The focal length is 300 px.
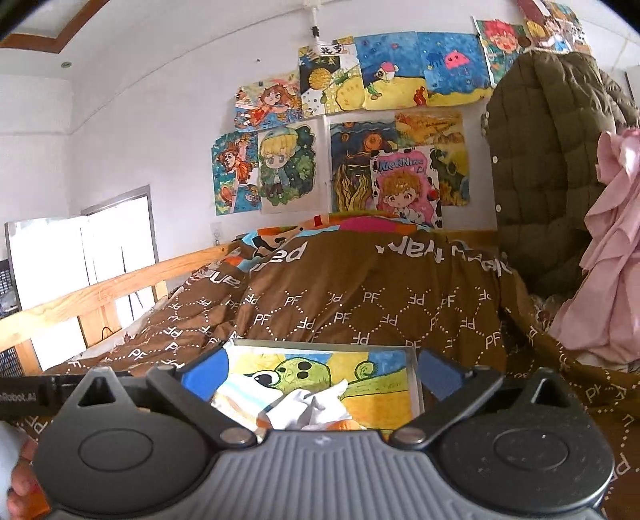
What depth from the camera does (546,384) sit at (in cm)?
6.6

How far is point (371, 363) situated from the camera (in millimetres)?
508

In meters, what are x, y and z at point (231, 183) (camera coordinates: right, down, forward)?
(-0.419, -0.431, 1.253)

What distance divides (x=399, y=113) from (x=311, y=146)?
0.377 meters

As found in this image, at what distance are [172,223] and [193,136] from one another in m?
0.468

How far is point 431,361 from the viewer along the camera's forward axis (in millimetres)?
114

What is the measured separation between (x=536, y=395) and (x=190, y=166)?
1.553m

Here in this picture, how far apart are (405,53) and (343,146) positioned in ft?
1.594

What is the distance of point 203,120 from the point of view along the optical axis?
1.224m

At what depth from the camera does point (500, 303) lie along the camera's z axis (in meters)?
0.545

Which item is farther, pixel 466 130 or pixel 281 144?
pixel 281 144

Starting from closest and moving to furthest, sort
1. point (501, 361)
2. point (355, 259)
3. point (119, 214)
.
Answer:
1. point (501, 361)
2. point (355, 259)
3. point (119, 214)

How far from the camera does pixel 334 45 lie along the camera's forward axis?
0.968 m

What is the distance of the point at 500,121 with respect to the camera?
2.072ft

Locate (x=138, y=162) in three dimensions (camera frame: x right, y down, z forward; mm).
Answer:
(-1099, -683, 1410)

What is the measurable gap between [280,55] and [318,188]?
0.667 meters

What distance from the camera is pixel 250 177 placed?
1.220 metres

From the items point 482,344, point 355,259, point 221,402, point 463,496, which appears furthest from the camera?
point 355,259

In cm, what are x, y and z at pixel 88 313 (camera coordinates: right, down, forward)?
(-55.0, 8.2, 52.6)

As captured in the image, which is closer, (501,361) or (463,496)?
(463,496)

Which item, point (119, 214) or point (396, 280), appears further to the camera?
point (119, 214)

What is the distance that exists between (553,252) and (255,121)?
1201 millimetres

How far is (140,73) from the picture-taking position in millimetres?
1266
